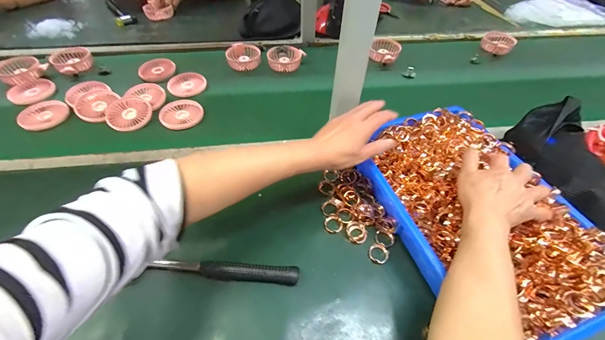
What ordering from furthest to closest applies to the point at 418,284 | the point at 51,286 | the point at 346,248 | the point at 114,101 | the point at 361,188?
the point at 114,101 > the point at 361,188 > the point at 346,248 > the point at 418,284 > the point at 51,286

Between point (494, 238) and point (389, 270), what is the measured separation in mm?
144

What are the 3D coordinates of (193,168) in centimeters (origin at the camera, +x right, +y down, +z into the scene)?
(-11.8, -0.2, 29.7)

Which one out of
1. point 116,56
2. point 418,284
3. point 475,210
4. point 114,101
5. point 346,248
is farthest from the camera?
point 116,56

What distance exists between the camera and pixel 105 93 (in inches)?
24.01

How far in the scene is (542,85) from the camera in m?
0.732

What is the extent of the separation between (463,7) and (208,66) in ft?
3.154

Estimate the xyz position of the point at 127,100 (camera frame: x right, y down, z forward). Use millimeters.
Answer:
(-380, -150, 594)

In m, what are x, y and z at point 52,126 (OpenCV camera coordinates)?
(-0.511, -0.089, 0.560)

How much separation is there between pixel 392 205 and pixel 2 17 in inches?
49.47

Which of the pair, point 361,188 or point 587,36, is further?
point 587,36

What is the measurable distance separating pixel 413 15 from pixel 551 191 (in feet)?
2.846

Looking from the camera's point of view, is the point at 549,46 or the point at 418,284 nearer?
the point at 418,284

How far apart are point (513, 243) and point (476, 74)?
1.783ft

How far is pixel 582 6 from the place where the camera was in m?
0.942

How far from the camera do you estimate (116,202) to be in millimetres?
249

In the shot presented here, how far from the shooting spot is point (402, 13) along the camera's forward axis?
994mm

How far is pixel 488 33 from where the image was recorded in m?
0.829

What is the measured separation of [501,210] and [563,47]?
85.7 cm

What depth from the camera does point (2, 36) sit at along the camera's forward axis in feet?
2.429

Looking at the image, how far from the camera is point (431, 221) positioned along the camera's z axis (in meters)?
0.410

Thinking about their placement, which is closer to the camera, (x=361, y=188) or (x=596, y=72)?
(x=361, y=188)

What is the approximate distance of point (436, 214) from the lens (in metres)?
0.423
